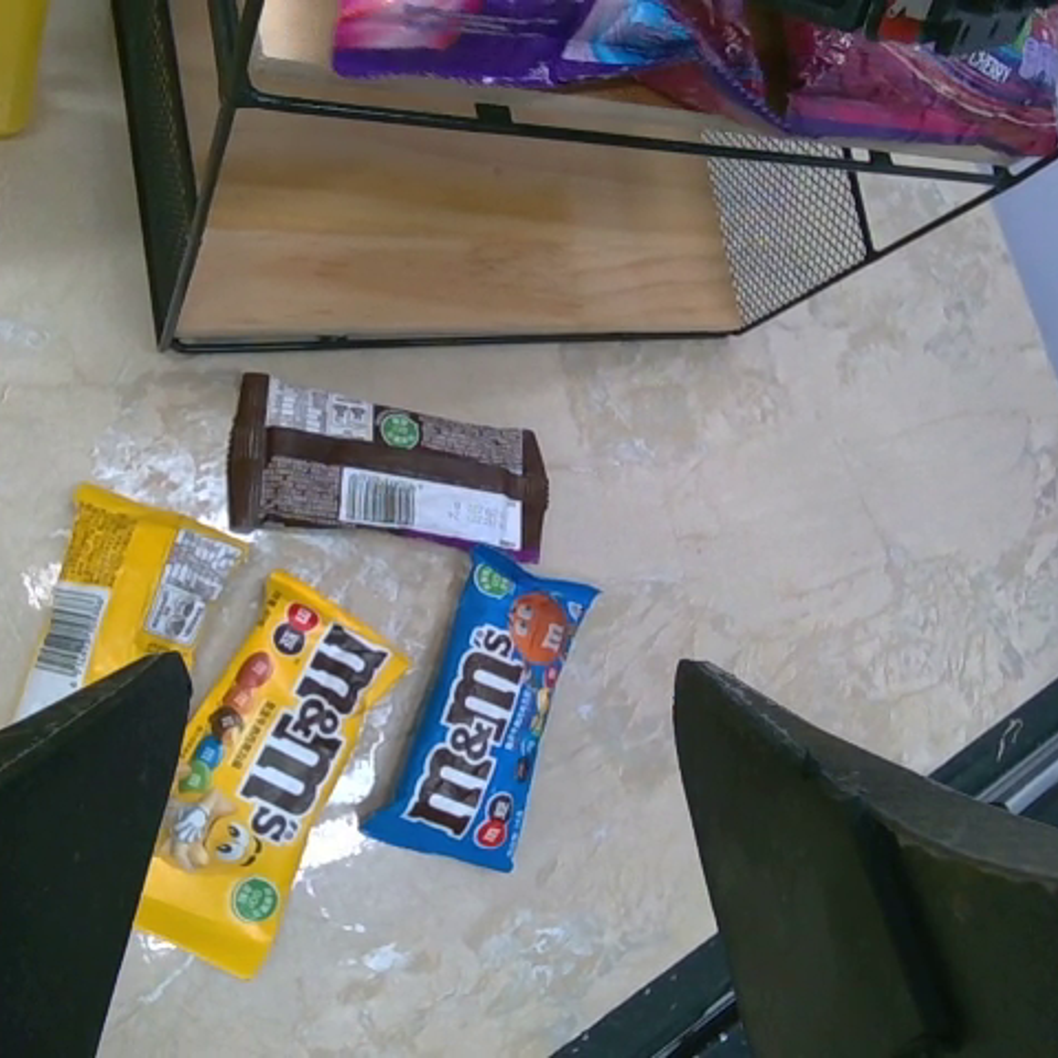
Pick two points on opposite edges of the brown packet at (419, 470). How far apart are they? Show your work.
True size ≈ 13.8 cm
Opposite edges: (230, 449), (548, 485)
Size in pixels = √((548 - 230)² + (485 - 449)²) = 320 px
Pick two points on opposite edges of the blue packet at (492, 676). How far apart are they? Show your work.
True size ≈ 12.1 cm
Opposite edges: (433, 854), (527, 572)
Size in pixels = √((527 - 433)² + (854 - 572)²) = 297 px
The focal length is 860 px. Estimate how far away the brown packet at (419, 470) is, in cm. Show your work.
Depth = focal length × true size / size in pixels = 860 × 13.8 / 320 = 37.1 cm
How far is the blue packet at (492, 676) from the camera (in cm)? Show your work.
Depth = focal length × true size / size in pixels = 860 × 12.1 / 297 = 35.0 cm
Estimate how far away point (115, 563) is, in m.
0.294
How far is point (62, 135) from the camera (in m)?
0.331
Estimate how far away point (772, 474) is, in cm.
46.1
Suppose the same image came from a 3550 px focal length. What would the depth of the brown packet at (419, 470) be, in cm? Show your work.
Depth = focal length × true size / size in pixels = 3550 × 13.8 / 320 = 153.1 cm
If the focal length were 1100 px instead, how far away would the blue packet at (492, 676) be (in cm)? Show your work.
Depth = focal length × true size / size in pixels = 1100 × 12.1 / 297 = 44.8 cm
